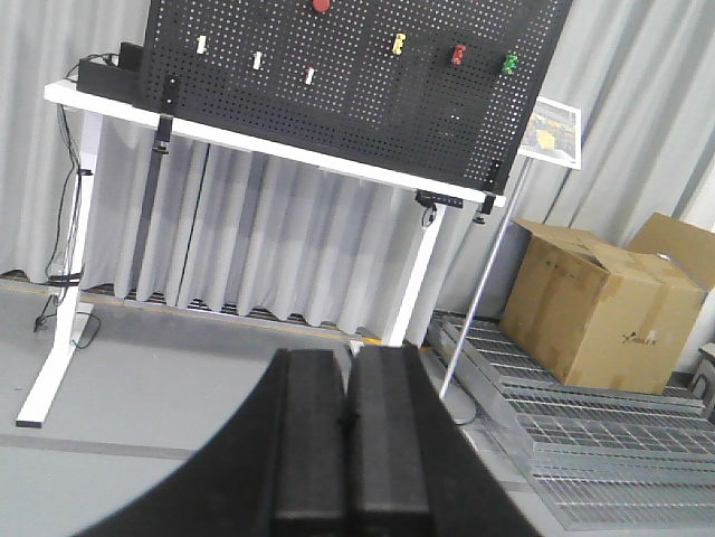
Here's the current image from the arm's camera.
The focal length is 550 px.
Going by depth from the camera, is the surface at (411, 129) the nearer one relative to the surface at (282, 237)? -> yes
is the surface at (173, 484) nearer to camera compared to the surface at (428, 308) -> yes
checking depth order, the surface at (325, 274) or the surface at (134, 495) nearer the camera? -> surface at (134, 495)
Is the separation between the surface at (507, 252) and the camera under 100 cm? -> no
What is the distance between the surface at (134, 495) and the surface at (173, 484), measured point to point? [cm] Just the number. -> 138
